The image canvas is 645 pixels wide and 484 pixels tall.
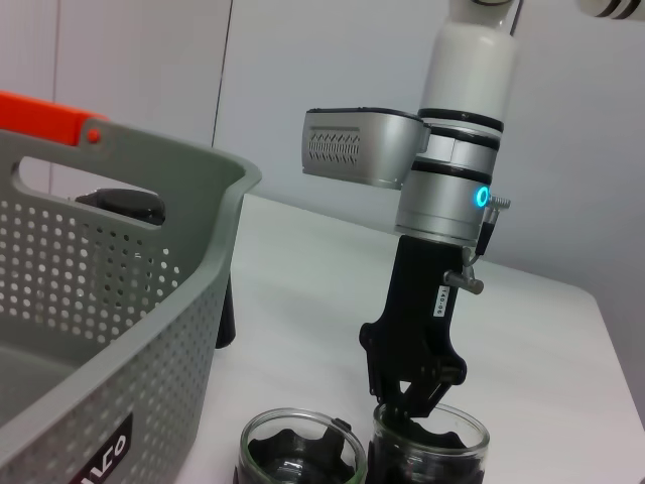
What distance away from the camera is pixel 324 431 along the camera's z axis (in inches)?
15.82

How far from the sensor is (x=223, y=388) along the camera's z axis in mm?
482

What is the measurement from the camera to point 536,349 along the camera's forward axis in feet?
2.162

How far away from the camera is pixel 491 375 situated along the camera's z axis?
58.6 cm

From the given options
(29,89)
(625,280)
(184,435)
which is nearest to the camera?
(184,435)

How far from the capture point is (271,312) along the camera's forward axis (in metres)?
0.610

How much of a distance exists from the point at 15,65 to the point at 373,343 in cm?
37.4

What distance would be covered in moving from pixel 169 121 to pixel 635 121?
0.608 m

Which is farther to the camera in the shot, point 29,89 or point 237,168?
point 29,89

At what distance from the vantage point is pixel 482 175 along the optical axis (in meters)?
0.377

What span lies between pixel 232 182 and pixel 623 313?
724mm

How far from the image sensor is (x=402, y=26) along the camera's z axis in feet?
2.737

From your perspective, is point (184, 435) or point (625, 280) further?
point (625, 280)

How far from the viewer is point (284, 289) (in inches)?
26.14

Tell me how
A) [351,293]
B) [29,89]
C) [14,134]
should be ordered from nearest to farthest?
[14,134], [29,89], [351,293]

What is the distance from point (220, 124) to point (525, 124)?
44.3 centimetres

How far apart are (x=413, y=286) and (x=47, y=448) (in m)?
0.240

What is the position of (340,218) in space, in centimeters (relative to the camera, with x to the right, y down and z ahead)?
(3.8, -4.2, 93.7)

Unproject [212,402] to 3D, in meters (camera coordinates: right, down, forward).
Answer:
(-0.078, 0.118, 0.464)

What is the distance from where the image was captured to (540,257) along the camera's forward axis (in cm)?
89.1

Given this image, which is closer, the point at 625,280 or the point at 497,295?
the point at 497,295

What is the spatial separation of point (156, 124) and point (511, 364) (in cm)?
50.3

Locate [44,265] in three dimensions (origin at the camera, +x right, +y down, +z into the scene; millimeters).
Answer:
(-193, 14, 440)
